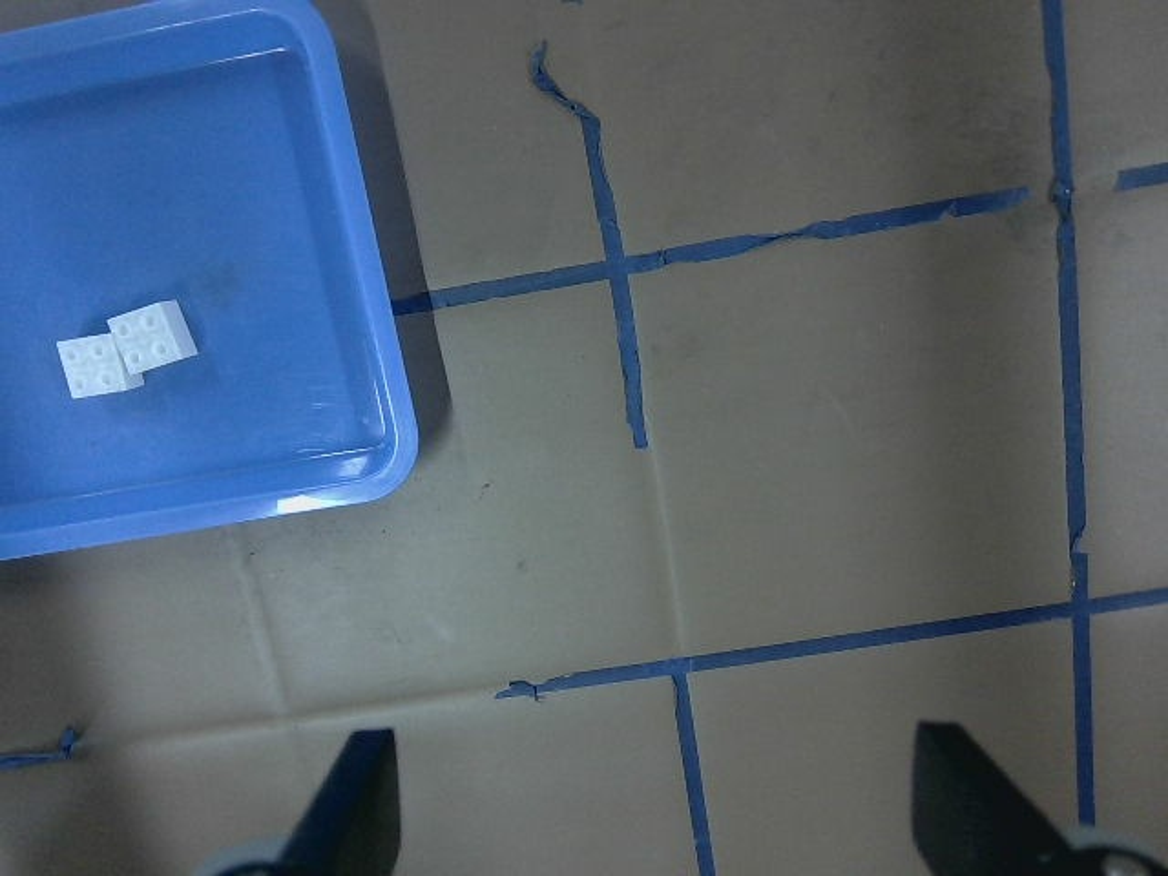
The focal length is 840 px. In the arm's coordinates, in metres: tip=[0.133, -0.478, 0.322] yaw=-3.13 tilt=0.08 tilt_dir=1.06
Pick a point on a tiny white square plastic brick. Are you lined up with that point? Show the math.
Tiny white square plastic brick: at (152, 336)
Spot straight below the gripper: (634, 446)
Error right in the picture ≈ -0.259 m
Error up in the picture ≈ 0.067 m
Picture right, in the arm's axes = (cos(yaw), sin(yaw)) = (cos(-3.13), sin(-3.13)) = (-1.000, -0.012)
Picture up, in the arm's axes = (-sin(yaw), cos(yaw)) = (0.012, -1.000)
Move = error right × picture right + error up × picture up = -0.259 × (-1.000, -0.012) + 0.067 × (0.012, -1.000) = (0.260, -0.064) m
Goal = tip + move = (0.133, -0.478) + (0.260, -0.064) = (0.393, -0.542) m
Distance to move = √(0.260² + (-0.064)²) = 0.268 m
Lined up (within 0.02 m)? 0.268 ≥ 0.02, so no
